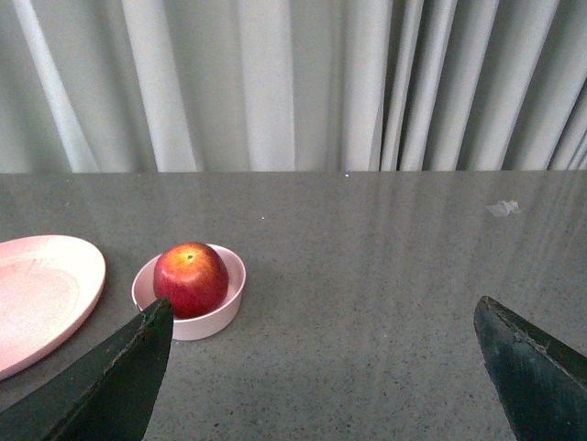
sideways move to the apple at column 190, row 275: left by 110 millimetres
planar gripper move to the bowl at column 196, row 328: left by 103 millimetres, down by 194 millimetres
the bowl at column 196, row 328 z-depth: 353 millimetres
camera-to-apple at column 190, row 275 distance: 356 millimetres
